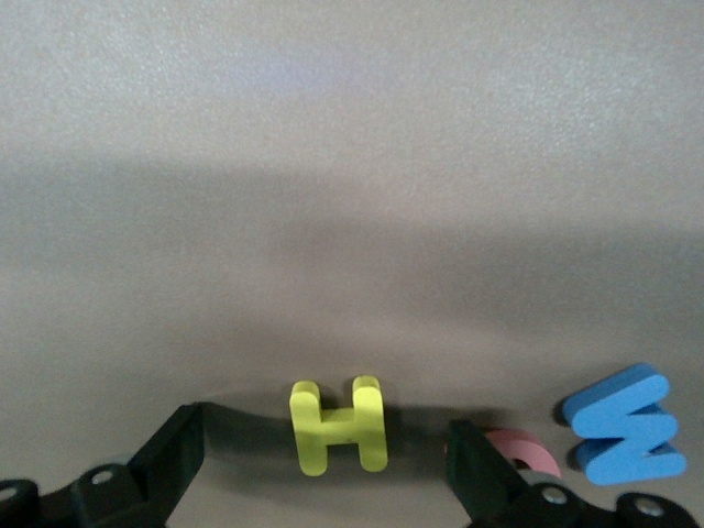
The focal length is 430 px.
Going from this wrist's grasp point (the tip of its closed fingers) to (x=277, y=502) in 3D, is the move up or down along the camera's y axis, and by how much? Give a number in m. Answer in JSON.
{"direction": "down", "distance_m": 0.023}

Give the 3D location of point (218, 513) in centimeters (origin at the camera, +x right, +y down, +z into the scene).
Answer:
(-5.1, 9.0, 15.6)

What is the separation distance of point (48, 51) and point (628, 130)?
165mm

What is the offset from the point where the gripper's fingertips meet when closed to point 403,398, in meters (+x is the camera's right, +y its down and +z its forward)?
(0.026, -0.019, -0.021)

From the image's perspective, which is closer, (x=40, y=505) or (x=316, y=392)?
(x=40, y=505)

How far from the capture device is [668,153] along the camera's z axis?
0.399ft

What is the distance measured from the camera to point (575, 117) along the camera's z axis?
0.393ft

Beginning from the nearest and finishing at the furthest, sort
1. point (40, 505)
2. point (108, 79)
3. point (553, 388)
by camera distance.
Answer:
1. point (40, 505)
2. point (108, 79)
3. point (553, 388)

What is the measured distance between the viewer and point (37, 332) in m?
0.14

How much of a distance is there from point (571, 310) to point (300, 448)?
98 millimetres

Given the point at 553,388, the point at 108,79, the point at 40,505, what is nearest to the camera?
the point at 40,505

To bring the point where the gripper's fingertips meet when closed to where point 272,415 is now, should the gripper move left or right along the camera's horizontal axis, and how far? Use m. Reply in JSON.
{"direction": "left", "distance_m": 0.018}

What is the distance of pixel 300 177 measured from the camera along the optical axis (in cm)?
12.6

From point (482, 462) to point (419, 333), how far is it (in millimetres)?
41

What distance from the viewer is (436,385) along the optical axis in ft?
0.46

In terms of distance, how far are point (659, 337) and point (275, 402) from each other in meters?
0.13

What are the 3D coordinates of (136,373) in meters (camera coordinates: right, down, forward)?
(-0.074, 0.035, 0.143)

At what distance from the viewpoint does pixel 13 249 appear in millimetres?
133

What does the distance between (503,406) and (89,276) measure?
141mm

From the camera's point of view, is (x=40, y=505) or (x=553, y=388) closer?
(x=40, y=505)

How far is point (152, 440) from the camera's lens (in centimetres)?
12.3

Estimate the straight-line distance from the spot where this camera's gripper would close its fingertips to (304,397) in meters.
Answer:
0.04

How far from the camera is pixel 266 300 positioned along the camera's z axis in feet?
0.44

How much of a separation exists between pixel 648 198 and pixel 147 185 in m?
0.15

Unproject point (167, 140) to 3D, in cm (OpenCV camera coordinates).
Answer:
(-5.5, -3.7, 12.4)

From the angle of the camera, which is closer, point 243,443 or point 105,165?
point 105,165

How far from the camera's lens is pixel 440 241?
129 mm
